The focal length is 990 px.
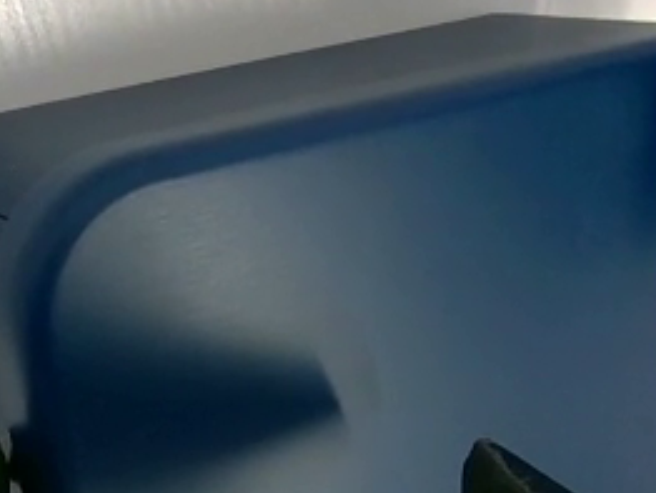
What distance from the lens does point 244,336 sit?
14.4 centimetres

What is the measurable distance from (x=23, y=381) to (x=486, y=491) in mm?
64

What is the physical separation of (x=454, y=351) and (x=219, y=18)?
84 mm

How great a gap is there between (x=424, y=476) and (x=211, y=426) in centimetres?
4.9

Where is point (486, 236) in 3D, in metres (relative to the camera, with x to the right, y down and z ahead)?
(0.027, -0.001, 0.173)

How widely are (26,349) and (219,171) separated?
36 millimetres

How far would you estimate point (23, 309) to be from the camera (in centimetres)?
12.4

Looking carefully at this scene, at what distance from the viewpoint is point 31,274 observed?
0.406ft

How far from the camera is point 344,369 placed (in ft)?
0.52

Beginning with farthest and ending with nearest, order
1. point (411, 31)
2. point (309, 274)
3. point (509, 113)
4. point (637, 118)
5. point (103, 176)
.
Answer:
point (411, 31) → point (637, 118) → point (509, 113) → point (309, 274) → point (103, 176)

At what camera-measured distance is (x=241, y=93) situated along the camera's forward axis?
0.556 ft

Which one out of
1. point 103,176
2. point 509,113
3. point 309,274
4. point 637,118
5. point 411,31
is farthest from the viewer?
point 411,31

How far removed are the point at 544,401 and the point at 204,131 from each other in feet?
0.30

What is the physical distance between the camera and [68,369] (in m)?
0.13

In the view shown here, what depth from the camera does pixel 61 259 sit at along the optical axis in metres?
0.12

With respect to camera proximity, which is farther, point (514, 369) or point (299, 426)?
point (514, 369)

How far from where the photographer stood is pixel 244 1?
0.21 meters

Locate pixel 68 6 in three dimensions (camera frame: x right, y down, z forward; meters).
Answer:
(-0.047, -0.043, 0.180)

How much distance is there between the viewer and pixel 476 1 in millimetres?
255

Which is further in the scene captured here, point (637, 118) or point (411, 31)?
point (411, 31)

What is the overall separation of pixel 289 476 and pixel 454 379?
0.04 metres

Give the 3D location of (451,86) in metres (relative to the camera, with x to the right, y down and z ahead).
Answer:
(0.020, -0.026, 0.165)

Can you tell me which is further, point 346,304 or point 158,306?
point 346,304
